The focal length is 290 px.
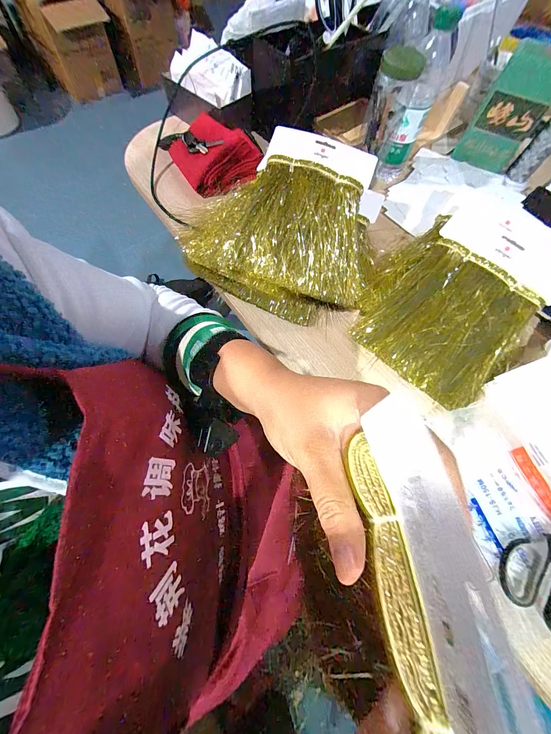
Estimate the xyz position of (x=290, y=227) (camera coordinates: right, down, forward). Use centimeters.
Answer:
(2.0, -19.7, 37.7)

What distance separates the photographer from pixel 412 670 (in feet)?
0.442

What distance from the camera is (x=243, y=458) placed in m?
0.397

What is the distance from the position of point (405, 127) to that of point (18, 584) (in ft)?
2.245

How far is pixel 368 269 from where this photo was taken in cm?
42.1

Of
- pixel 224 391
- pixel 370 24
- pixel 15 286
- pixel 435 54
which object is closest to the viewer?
pixel 15 286

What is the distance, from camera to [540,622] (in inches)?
12.15

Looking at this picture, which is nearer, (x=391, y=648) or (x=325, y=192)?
(x=391, y=648)

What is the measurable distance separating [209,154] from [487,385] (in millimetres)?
581

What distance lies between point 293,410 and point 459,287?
1.046ft

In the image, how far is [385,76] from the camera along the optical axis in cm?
37.8

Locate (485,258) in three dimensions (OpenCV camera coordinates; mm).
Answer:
(277, -148, 374)

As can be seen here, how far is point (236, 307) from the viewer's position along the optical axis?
423mm

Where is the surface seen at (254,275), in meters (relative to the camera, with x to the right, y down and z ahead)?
(-0.031, -0.133, 0.394)

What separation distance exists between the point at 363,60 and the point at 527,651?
893 millimetres

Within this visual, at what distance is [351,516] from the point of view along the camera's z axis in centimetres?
15.4

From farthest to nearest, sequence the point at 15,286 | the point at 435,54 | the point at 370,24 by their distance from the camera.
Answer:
the point at 370,24
the point at 435,54
the point at 15,286

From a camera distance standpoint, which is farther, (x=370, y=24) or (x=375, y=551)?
(x=370, y=24)

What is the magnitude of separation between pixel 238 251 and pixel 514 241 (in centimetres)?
37.3

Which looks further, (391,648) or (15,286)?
(15,286)

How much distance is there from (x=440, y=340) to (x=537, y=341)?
17.8cm

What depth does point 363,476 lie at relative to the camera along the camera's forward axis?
0.161m

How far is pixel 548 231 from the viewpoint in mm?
387
